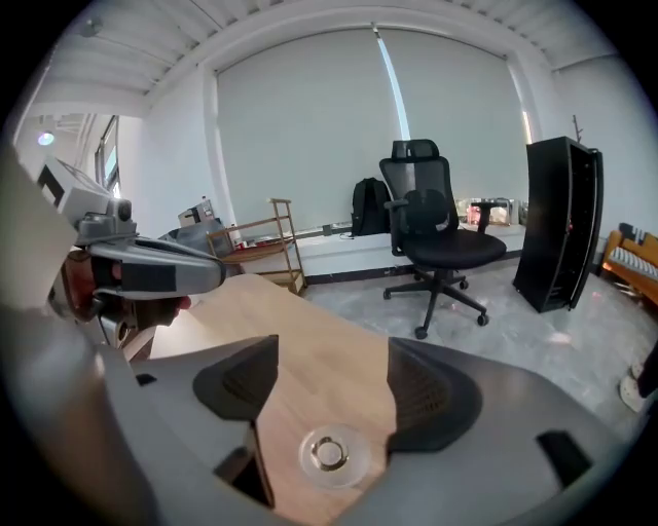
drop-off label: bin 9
Tell me which of the spot at pixel x=256, y=253 and pixel x=396, y=238 sits nearer to the lens. pixel x=396, y=238
Looking at this photo, what's the depth of the black office chair at pixel x=437, y=241 in m? Number only. 0.752
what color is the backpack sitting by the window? the backpack is black.
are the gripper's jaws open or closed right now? they're open
Could you check if pixel x=450, y=142 is closer to the camera than 0.8 m? True or false? false
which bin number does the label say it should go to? the label says it should go to bin 9.
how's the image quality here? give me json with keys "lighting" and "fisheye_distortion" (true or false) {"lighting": "bright", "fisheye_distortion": true}
